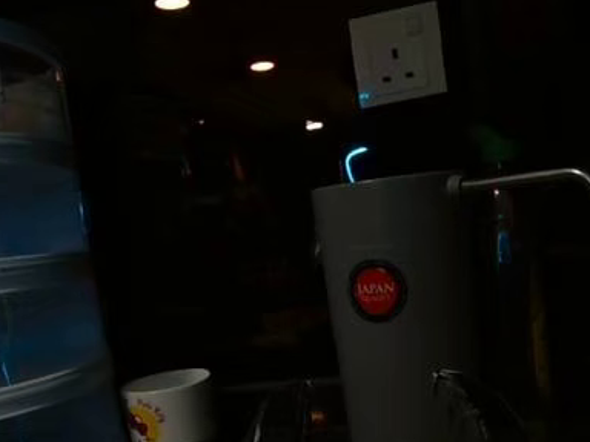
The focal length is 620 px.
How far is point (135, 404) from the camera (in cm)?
57.6
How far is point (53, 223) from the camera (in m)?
0.575
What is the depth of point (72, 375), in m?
0.549
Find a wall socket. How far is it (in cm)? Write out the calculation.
Position in the image: (397, 52)
Endpoints: (390, 11), (406, 100)
Size in the image = √((406 − 390)² + (100 − 11)²) = 90 px
Real size ≈ 8.1 cm
Distance from the camera = focal length × real size ÷ size in the image = 620 × 8.1 ÷ 90 = 55.8 cm
